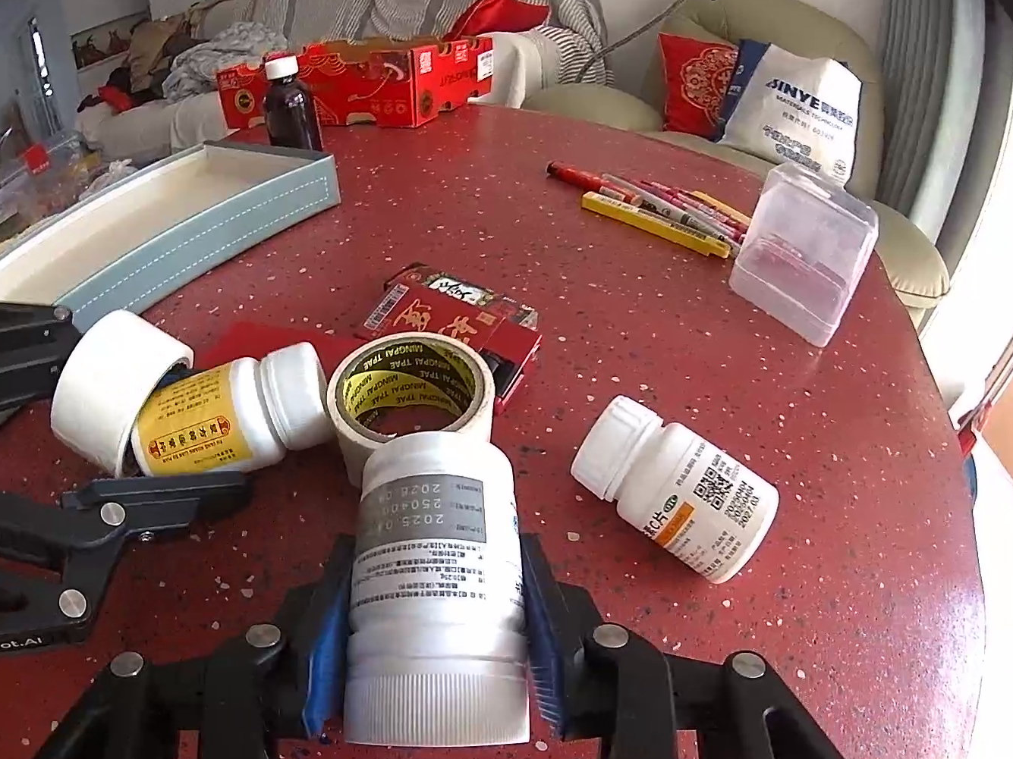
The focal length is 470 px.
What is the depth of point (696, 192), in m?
0.294
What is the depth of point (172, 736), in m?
0.060
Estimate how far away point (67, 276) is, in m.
0.256
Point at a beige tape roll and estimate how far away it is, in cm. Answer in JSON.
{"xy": [405, 368], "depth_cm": 15.1}
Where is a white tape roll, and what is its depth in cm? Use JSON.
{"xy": [123, 358], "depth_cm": 11.8}
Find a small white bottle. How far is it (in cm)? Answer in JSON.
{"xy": [680, 488], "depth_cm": 10.8}
